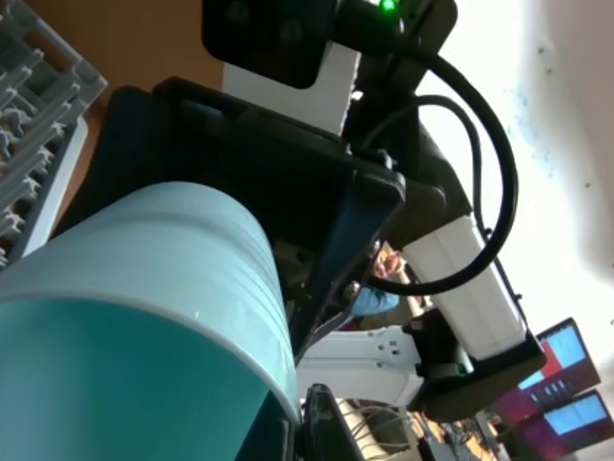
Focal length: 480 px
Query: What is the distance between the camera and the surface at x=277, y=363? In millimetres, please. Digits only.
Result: 82
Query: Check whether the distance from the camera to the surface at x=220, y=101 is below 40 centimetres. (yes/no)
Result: yes
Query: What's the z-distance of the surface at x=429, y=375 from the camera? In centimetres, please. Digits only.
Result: 42.8
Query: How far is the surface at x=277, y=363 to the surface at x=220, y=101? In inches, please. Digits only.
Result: 4.8
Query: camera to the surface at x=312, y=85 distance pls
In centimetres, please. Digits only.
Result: 18.1
